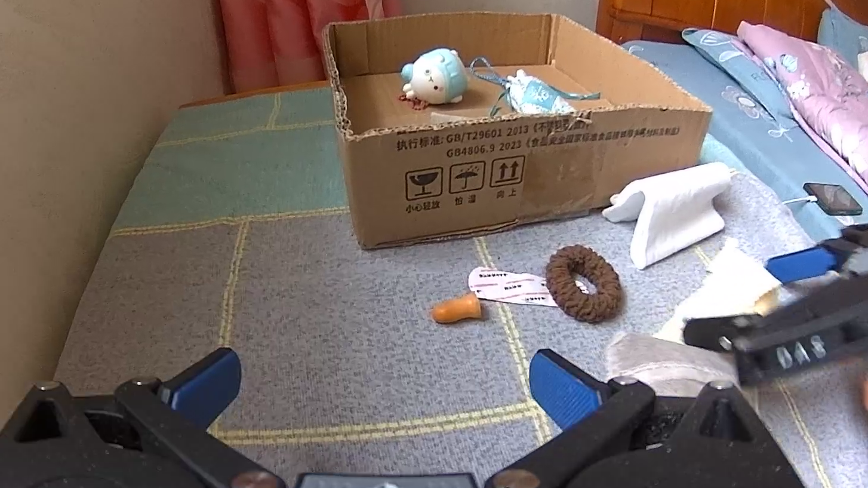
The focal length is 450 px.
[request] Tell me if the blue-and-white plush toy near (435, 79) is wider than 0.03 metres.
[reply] yep
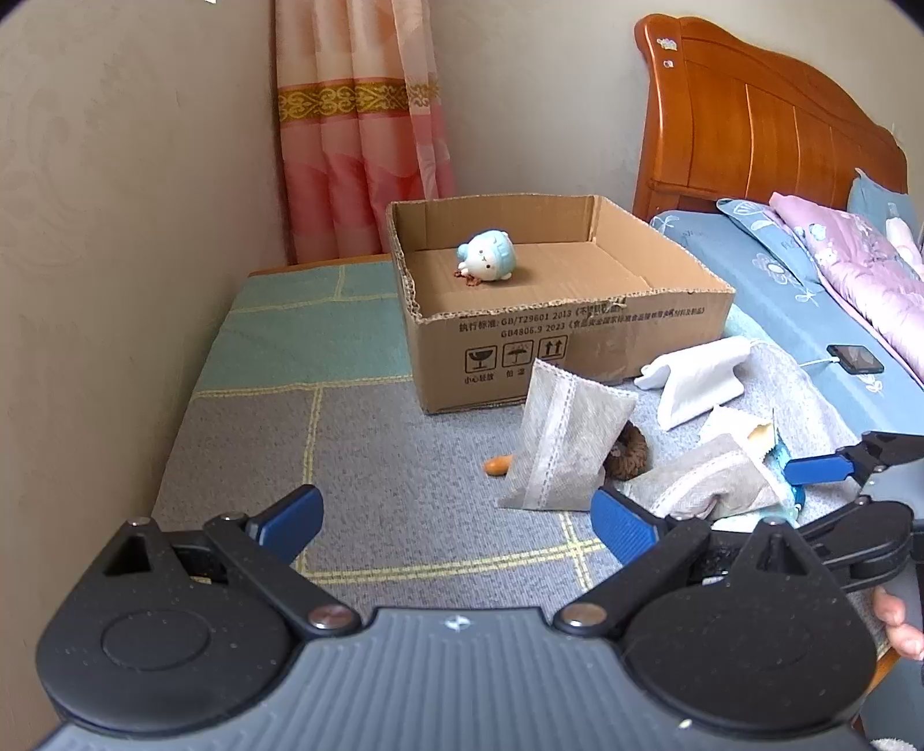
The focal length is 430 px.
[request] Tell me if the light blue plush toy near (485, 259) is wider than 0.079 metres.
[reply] nope
